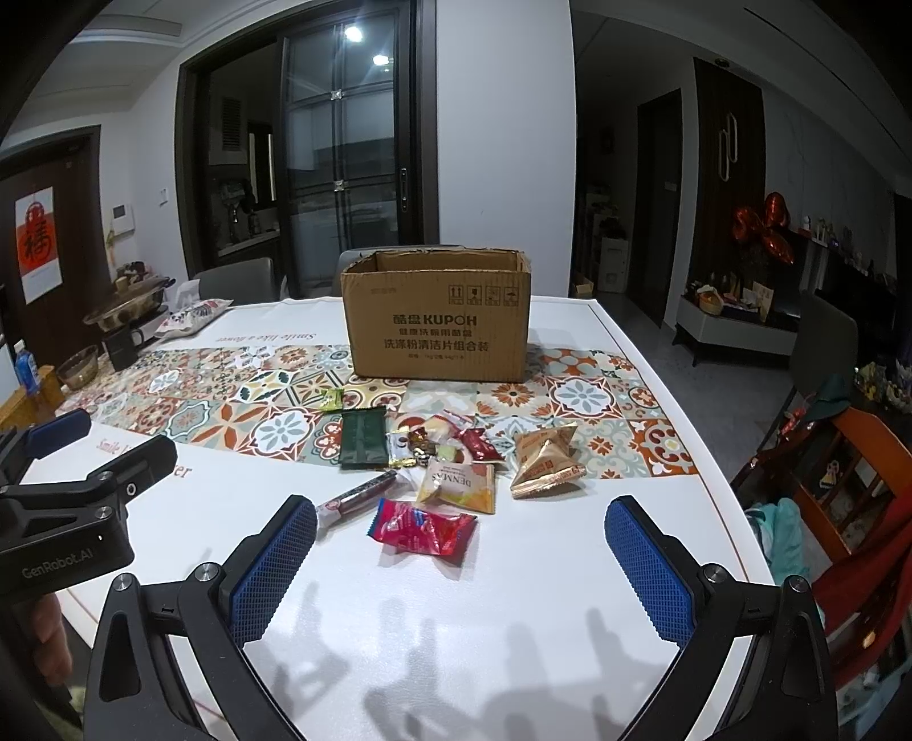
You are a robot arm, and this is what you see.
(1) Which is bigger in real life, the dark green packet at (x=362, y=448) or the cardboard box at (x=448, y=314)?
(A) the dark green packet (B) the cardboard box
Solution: (B)
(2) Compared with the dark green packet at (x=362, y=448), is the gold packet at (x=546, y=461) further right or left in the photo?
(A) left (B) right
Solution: (B)
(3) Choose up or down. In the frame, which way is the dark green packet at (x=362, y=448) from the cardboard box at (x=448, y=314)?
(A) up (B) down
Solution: (B)
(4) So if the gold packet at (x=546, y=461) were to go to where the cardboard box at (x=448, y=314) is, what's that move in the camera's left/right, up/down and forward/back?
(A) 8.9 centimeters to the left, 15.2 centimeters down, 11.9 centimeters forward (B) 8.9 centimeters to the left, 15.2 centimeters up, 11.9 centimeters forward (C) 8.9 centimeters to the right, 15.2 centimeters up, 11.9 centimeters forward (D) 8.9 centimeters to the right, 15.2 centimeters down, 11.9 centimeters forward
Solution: (B)
